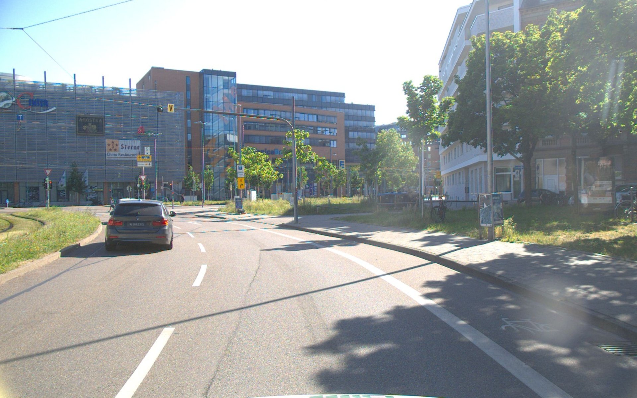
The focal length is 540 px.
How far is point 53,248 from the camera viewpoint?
13.7 meters

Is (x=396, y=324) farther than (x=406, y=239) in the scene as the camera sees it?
No

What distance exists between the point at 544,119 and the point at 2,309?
22.5 m

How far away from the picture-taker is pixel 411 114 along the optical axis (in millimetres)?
22903

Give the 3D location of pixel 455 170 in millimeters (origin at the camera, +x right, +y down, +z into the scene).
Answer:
(17892, -3233, 73092)

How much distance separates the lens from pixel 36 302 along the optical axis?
7.88 meters

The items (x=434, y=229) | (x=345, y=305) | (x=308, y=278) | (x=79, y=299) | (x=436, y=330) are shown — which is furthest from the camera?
(x=434, y=229)

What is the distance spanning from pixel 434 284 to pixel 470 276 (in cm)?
116

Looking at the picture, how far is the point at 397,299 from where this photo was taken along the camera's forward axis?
7.98 m

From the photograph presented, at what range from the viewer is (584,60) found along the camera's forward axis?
1548 cm

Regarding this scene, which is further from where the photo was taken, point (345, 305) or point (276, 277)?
point (276, 277)

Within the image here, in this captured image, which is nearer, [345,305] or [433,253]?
[345,305]

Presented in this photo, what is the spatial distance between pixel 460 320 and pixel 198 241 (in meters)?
13.5

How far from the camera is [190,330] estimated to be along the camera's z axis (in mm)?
6125

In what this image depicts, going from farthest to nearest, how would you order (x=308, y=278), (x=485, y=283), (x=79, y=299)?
(x=308, y=278)
(x=485, y=283)
(x=79, y=299)

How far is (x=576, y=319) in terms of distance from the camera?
670cm

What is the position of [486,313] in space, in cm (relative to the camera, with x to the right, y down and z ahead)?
(213, 147, 699)

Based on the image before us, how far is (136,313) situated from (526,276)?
6.26 m

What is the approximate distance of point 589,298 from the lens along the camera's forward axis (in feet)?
24.2

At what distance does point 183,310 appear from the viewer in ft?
23.6

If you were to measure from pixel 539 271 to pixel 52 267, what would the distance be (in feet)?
33.0

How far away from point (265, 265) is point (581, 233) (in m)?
9.18

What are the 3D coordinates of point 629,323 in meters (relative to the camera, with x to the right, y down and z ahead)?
(3.51, 1.40, 6.14)
